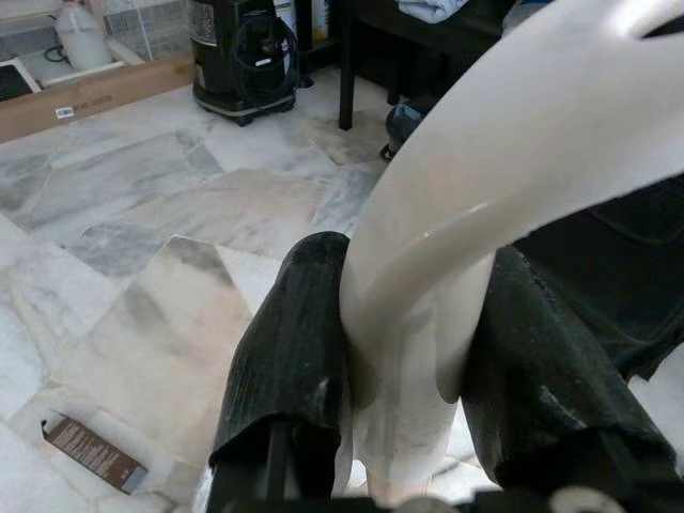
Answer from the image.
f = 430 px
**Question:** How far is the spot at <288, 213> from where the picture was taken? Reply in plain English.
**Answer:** Maybe 46.5in.

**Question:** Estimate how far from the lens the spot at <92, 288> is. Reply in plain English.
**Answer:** It's about 38.7in away.

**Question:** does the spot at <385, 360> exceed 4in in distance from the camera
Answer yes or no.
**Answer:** no

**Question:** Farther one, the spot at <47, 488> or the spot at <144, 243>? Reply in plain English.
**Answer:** The more distant is the spot at <144, 243>.

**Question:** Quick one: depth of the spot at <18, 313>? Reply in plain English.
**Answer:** 36.7in.

